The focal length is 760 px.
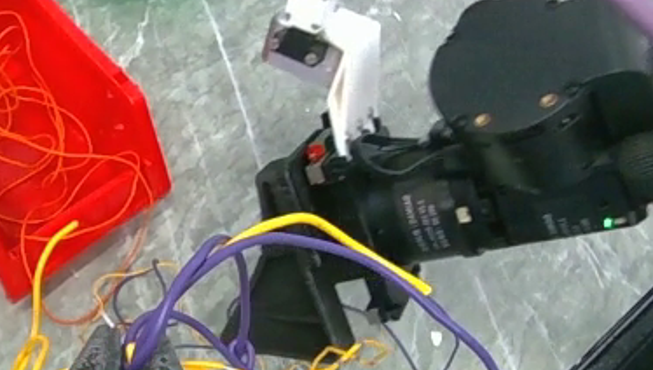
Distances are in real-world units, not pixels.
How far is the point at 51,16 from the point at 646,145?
0.999 ft

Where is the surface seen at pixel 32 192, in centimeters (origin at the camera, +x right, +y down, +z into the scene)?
(-17.9, 0.4, 44.0)

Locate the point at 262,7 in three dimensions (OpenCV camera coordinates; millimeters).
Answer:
(-50, -133, 586)

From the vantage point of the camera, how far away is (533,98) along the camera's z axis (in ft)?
0.905

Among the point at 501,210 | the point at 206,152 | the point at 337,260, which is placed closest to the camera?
the point at 501,210

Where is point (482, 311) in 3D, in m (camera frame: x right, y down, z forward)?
(0.103, 0.087, 0.535)

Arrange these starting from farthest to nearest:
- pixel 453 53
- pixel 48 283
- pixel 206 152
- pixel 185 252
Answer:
pixel 206 152, pixel 185 252, pixel 48 283, pixel 453 53

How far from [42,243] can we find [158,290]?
86mm

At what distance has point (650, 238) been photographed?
626 mm

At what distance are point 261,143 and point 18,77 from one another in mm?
169

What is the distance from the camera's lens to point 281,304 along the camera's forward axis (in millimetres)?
379

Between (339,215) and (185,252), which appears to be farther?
(185,252)

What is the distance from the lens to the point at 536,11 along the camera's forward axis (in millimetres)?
288

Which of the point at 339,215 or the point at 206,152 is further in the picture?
the point at 206,152

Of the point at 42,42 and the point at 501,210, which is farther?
the point at 42,42

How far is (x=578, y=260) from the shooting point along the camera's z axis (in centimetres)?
58.8

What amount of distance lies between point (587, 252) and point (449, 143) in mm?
287

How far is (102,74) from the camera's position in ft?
1.367

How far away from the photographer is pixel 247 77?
1.806ft

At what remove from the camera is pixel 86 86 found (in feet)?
1.420

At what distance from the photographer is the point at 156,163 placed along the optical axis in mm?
436

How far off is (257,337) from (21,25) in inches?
9.27

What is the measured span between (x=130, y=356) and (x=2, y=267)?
284 millimetres
